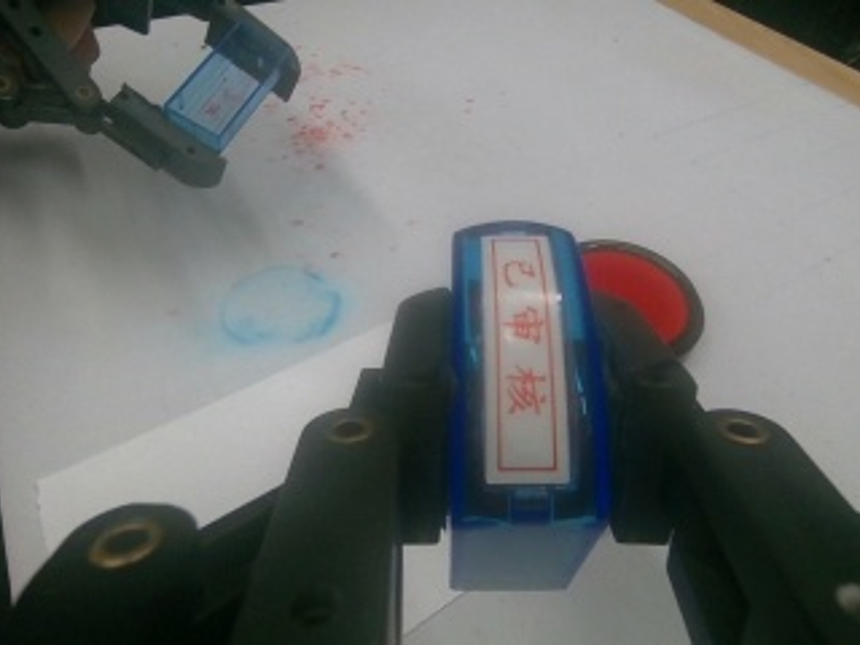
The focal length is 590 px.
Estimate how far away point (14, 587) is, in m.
0.166
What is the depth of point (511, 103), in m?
0.361
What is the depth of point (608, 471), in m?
0.081
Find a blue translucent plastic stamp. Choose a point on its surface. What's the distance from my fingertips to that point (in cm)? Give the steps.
Where the fingertips would meet: at (510, 356), depth ≈ 11.2 cm
Blue translucent plastic stamp: at (530, 503), depth ≈ 7.9 cm
Forward = object depth - fingertip depth = 7.9 - 11.2 = -3.3 cm
Right of the fingertips ≈ 0.0 cm
Down from the fingertips ≈ 1.8 cm
Distance = √(forward² + right² + down²) = √((-3.3)² + 0.0² + 1.8²) = 3.8 cm
